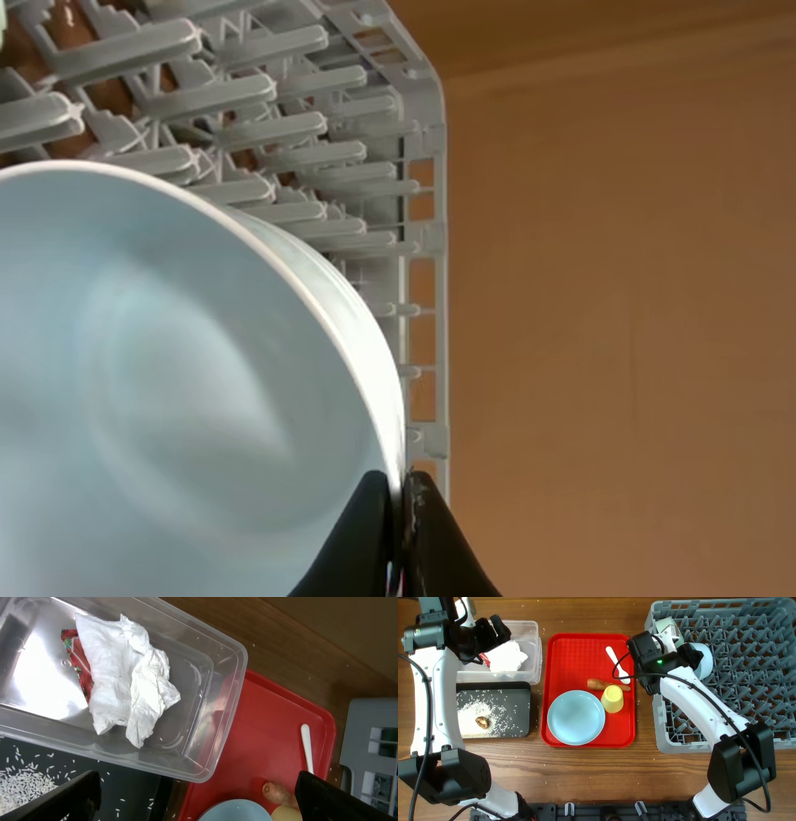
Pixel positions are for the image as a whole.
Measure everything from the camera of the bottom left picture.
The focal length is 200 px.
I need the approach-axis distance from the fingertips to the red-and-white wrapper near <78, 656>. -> ~20.1cm
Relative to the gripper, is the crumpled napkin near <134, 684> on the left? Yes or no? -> Yes
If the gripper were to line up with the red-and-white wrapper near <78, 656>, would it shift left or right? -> Left
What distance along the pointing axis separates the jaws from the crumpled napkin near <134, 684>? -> ~20.1cm
